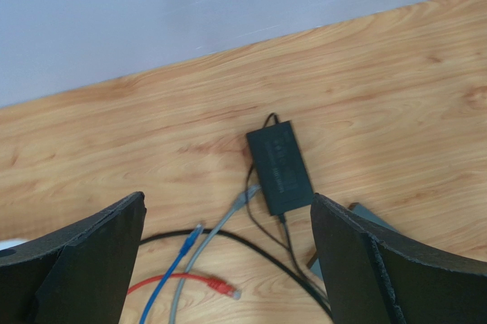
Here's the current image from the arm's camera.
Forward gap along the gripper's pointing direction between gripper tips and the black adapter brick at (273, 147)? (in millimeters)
About 164 millimeters
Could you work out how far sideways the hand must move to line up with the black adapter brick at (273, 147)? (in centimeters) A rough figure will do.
Right: 5 centimeters
